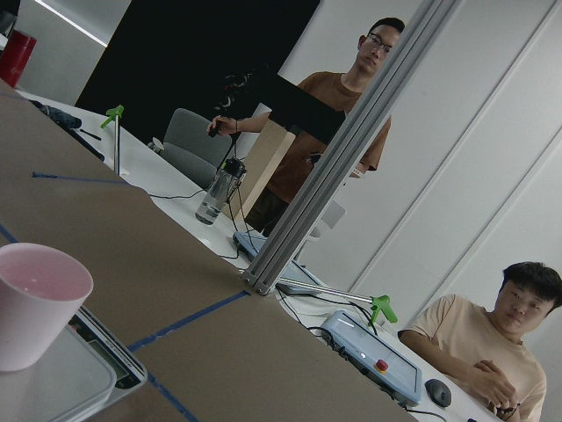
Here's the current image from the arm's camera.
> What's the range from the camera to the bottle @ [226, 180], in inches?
The bottle @ [226, 180] sits about 51.6 in away.
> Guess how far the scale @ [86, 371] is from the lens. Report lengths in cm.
The depth is 37.4 cm.
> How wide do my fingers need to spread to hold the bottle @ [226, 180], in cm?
6.8 cm or so.
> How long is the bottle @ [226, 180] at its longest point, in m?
Roughly 0.239 m at its longest.
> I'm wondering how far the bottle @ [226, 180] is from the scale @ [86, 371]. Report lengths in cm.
roughly 96.9 cm
